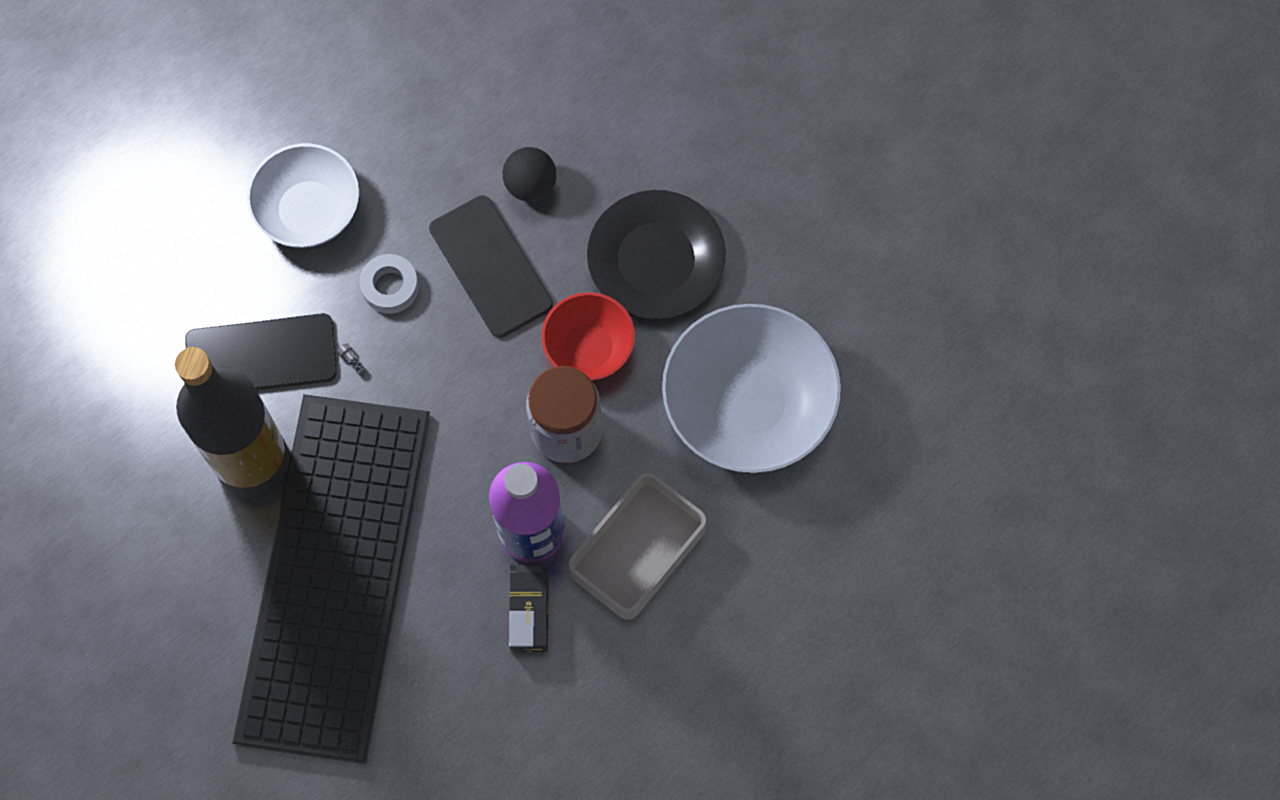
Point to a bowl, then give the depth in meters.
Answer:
(588, 334), 2.187 meters

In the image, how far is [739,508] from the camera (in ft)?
6.993

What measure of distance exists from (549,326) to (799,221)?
0.947 ft

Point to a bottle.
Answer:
(527,511)

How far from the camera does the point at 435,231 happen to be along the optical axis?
2220mm

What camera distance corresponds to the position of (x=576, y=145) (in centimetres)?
225.9

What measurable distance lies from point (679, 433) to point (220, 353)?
480 millimetres

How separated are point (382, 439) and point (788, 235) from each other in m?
0.472

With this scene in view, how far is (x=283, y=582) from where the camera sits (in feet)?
6.870

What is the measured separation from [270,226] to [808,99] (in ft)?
1.915

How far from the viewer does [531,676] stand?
2079 millimetres

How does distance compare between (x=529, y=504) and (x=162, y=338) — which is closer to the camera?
(x=529, y=504)

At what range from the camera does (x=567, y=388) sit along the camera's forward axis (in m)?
2.063

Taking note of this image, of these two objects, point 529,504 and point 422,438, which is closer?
point 529,504

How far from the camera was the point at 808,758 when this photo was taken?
205.2cm

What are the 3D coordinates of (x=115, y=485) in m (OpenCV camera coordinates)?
(-0.528, 0.086, 2.144)

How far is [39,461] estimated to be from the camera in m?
2.153

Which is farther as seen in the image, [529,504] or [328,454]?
[328,454]

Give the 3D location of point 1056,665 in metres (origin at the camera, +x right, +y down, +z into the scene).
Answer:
(0.406, 0.259, 2.079)
